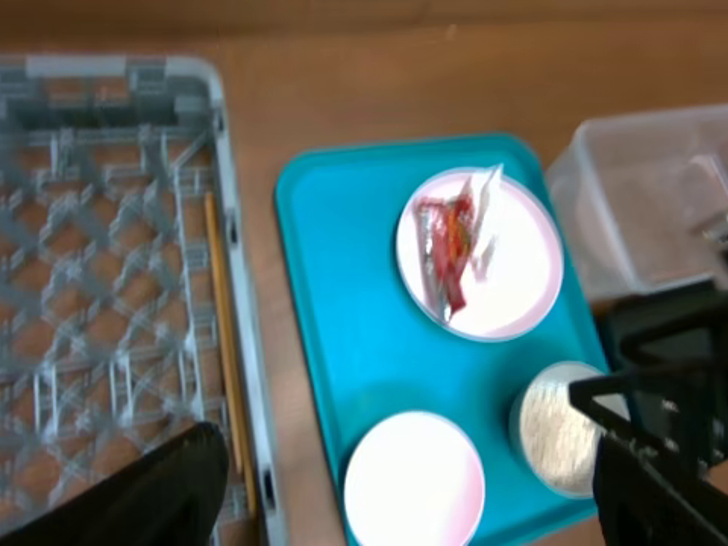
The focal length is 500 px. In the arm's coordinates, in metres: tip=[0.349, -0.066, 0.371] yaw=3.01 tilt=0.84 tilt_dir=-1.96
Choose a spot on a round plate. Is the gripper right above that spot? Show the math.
Round plate: pixel (416, 476)
Going straight down, the gripper lands at: (293, 449)
Gap right in the image ~ 0.106 m
Gap up in the image ~ -0.021 m
Image right, in the arm's axes = (cos(yaw), sin(yaw)) = (cos(3.01), sin(3.01)) = (-0.991, 0.131)
Image up, in the arm's axes = (-sin(yaw), cos(yaw)) = (-0.131, -0.991)
Move = gap right * image right + gap up * image up = 0.106 * (-0.991, 0.131) + (-0.021) * (-0.131, -0.991) = (-0.102, 0.035) m
Target = tip + move = (0.349, -0.066) + (-0.102, 0.035) = (0.247, -0.031) m
Distance to move = sqrt((-0.102)**2 + 0.035**2) = 0.108 m
Lined up (within 0.02 m)? 0.108 >= 0.02, so no
